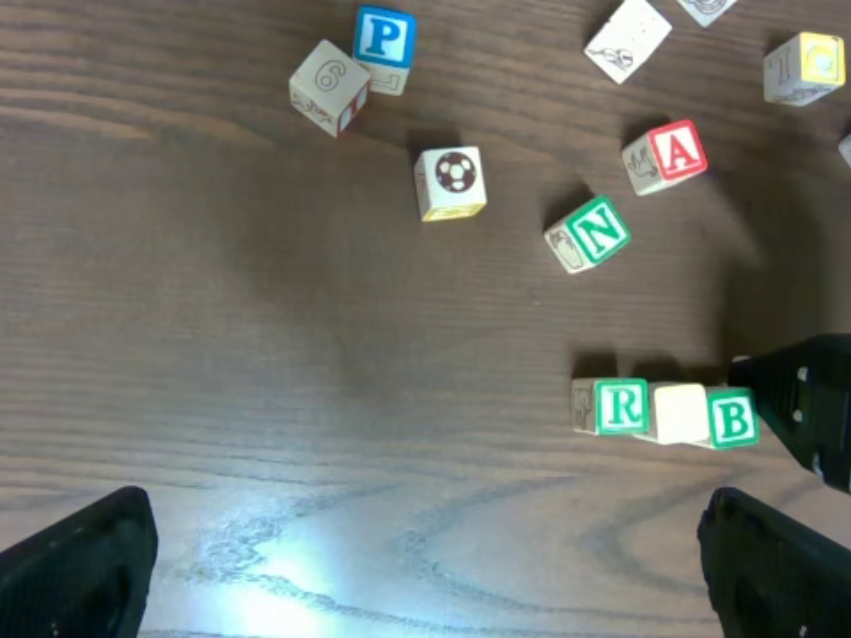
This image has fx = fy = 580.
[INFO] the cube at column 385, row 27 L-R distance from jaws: Left: 0.7 inches
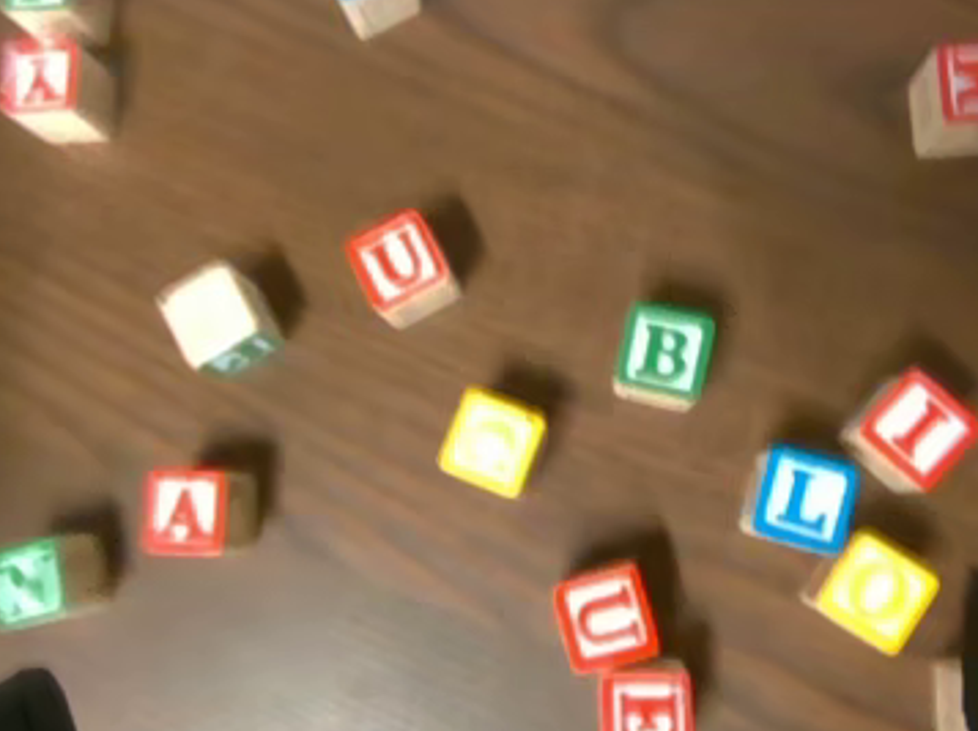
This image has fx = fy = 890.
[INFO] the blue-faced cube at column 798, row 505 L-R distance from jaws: Right: 3.9 inches
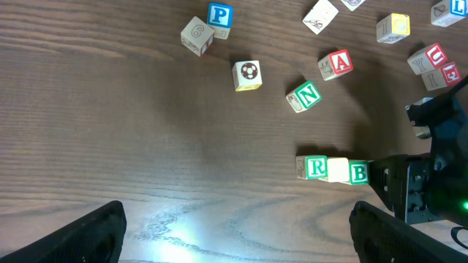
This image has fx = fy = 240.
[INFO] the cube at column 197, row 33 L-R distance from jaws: Left: 1.8 inches
